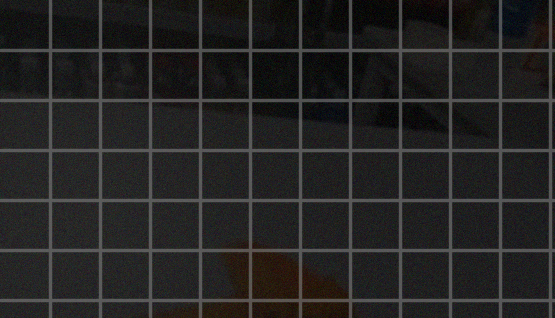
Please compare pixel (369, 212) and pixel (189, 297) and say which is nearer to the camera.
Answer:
Going with pixel (189, 297).
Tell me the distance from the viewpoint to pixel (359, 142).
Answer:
Looks like 61.8 cm.
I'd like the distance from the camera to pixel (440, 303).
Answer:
Looks like 39.2 cm.
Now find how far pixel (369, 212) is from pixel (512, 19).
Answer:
Looks like 61.4 cm.
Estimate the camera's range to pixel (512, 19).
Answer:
Somewhere near 93.9 cm.
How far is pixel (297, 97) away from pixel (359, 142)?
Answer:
I get 70.2 cm.
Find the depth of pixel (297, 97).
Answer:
It's about 130.8 cm away.
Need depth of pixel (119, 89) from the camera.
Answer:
It's 125.2 cm away.
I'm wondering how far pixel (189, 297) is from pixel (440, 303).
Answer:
I get 18.1 cm.
